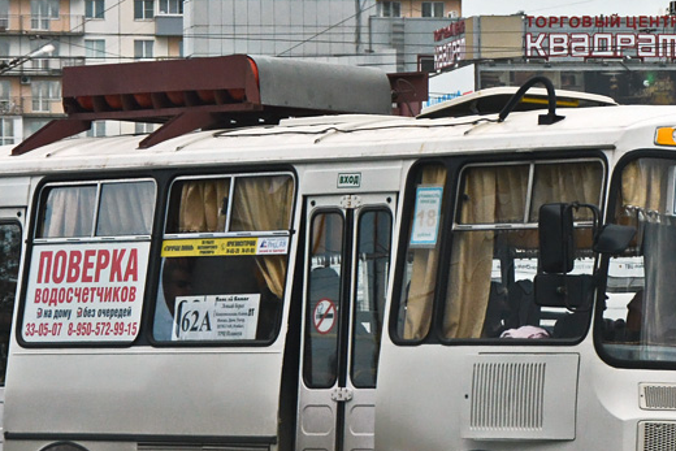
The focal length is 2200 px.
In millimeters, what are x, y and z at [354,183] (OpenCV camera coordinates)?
(94, -240, 12762)

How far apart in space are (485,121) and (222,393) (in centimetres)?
229

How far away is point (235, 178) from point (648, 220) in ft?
10.4

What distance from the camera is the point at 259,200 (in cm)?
1331

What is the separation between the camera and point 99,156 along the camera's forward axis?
14432 millimetres

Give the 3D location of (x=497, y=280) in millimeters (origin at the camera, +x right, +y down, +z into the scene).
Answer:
(853, 293, 11804)

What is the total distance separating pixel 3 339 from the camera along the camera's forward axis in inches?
580

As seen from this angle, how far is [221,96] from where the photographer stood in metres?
14.5

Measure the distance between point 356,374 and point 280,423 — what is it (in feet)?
1.91

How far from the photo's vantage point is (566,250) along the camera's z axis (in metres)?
11.0

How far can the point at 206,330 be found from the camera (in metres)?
13.3

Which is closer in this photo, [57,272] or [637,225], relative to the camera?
[637,225]

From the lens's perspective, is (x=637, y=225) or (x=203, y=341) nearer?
(x=637, y=225)

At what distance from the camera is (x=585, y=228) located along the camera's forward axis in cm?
1129

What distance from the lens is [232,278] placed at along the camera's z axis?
13.3 metres

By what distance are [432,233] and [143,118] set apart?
3.57 m

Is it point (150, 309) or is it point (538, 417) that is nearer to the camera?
point (538, 417)

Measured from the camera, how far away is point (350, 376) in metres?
12.5

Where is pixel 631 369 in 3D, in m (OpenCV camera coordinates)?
(1.47, 0.73, 11.02)

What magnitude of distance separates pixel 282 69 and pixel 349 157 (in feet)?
5.92

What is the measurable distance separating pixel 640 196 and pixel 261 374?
2733mm
